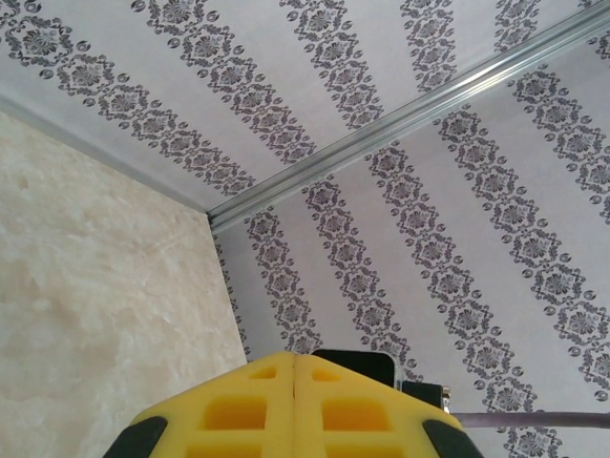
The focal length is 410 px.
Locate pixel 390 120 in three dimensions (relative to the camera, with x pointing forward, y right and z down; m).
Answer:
(0.757, 0.155, -0.199)

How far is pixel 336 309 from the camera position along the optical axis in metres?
0.724

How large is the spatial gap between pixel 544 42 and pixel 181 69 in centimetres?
59.7

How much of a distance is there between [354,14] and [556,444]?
2.080 ft

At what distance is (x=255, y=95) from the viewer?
0.602 meters

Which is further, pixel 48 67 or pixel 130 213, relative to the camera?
pixel 130 213

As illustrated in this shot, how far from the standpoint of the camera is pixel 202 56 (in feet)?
1.671

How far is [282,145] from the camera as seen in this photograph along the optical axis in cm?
73.4

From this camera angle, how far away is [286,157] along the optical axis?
767 millimetres

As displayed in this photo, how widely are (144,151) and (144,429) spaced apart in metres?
0.621

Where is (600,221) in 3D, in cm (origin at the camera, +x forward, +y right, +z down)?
(61.5, 43.3, -1.2)

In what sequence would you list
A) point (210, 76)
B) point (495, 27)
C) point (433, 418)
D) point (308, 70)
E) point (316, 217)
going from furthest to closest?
point (316, 217), point (495, 27), point (308, 70), point (210, 76), point (433, 418)

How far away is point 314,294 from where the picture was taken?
0.746m

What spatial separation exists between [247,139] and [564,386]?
593 millimetres

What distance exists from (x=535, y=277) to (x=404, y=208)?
0.747ft

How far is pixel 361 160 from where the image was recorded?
0.782 meters

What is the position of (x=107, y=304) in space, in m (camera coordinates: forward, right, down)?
(0.441, -0.215, 0.082)

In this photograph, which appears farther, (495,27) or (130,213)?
(495,27)

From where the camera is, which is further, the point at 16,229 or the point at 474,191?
the point at 474,191

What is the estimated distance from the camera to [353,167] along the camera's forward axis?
0.784m

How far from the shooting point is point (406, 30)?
0.593 metres

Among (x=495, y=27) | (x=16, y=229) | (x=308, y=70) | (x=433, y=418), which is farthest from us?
(x=495, y=27)

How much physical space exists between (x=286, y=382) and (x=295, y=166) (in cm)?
73.9
